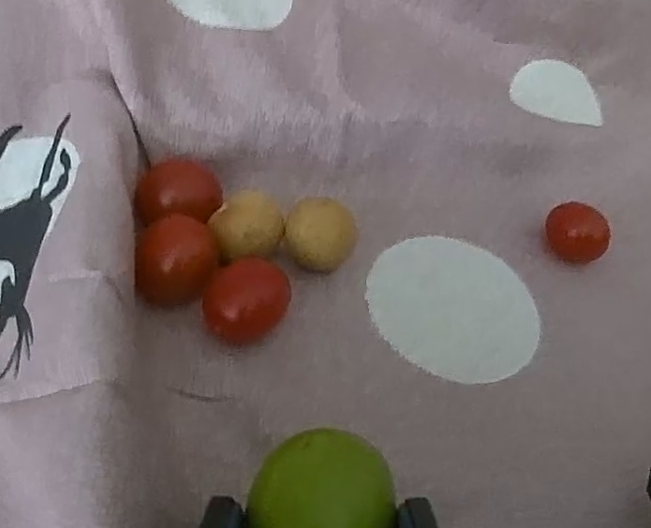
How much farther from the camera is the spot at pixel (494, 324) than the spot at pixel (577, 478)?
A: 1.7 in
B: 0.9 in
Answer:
A
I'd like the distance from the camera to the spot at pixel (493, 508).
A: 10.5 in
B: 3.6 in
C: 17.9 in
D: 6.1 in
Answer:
D
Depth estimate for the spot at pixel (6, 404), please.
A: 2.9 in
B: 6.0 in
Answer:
B
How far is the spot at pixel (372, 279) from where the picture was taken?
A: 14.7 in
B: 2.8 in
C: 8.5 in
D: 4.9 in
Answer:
C
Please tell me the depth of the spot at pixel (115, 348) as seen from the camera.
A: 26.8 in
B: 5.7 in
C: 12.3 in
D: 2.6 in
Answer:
B
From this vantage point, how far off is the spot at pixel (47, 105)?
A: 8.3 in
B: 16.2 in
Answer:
A
